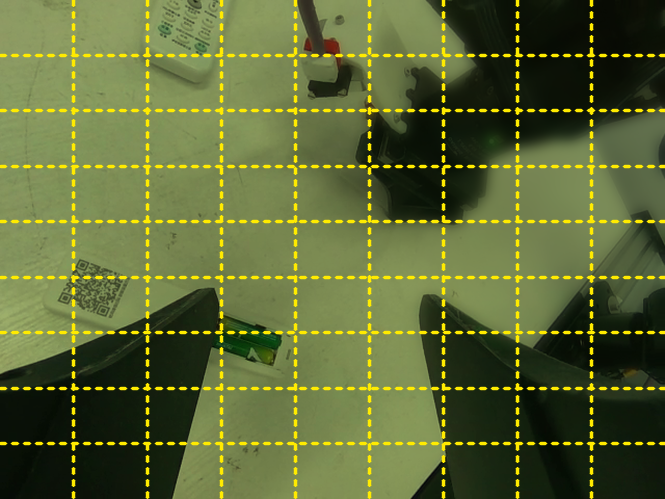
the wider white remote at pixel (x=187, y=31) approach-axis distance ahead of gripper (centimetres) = 22.1
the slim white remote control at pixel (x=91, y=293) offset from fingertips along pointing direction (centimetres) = 4.3
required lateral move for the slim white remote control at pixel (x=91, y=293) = left
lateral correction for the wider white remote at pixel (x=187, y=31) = left
